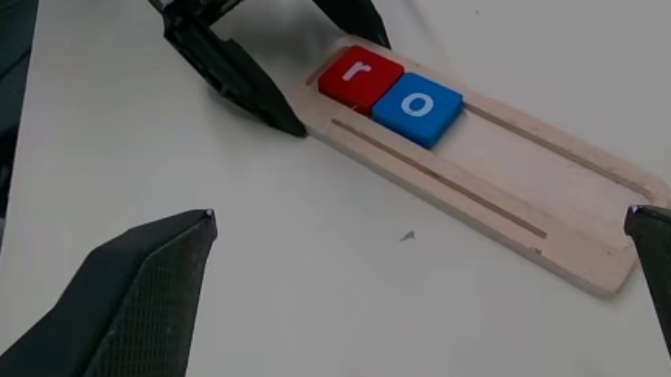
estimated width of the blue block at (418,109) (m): 0.031
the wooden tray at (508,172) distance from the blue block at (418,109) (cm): 4.7
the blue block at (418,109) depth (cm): 26.4
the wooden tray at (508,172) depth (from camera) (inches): 9.9
